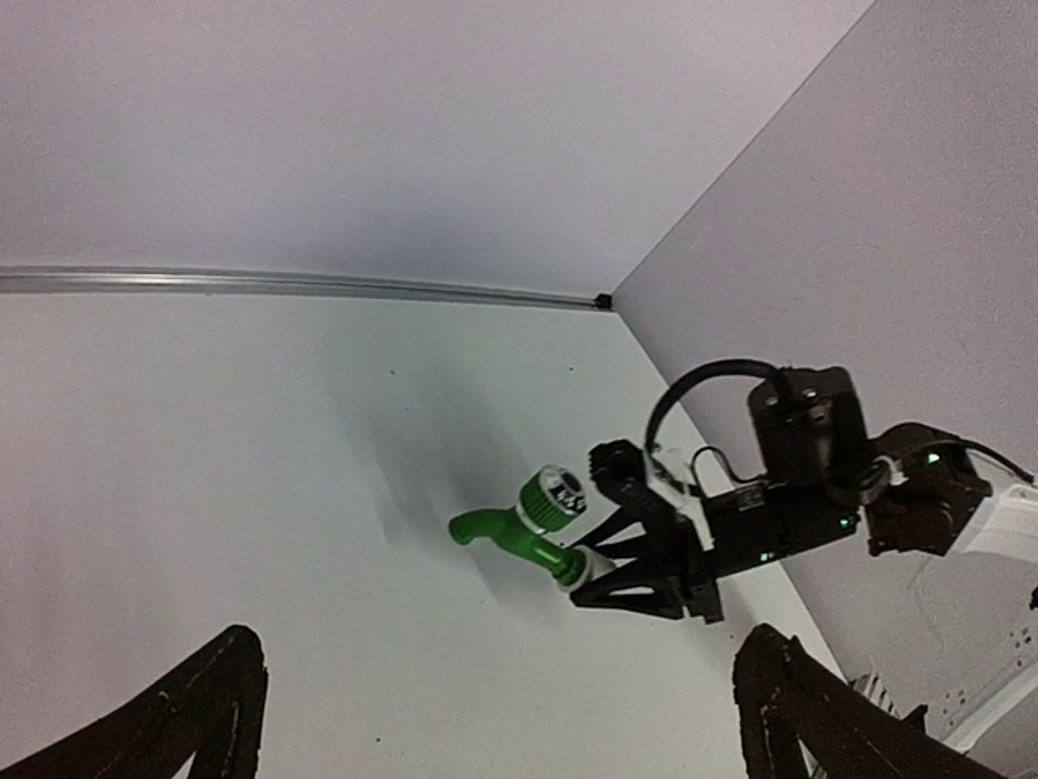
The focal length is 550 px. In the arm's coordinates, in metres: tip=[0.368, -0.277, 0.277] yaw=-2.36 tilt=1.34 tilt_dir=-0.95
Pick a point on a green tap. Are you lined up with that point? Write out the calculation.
Green tap: at (553, 502)
Going straight down, the gripper lands at: (250, 763)
Offset right in the image ≈ 0.127 m
Offset up in the image ≈ 0.170 m
Image right, in the arm's axes = (cos(yaw), sin(yaw)) = (cos(-2.36), sin(-2.36)) = (-0.710, -0.704)
Image up, in the arm's axes = (-sin(yaw), cos(yaw)) = (0.704, -0.710)
Move = offset right × image right + offset up × image up = 0.127 × (-0.710, -0.704) + 0.170 × (0.704, -0.710) = (0.030, -0.210) m
Target = tip + move = (0.368, -0.277) + (0.030, -0.210) = (0.398, -0.487) m
Distance to move = √(0.030² + (-0.210)²) = 0.212 m
Lined up (within 0.02 m)? 0.212 ≥ 0.02, so no
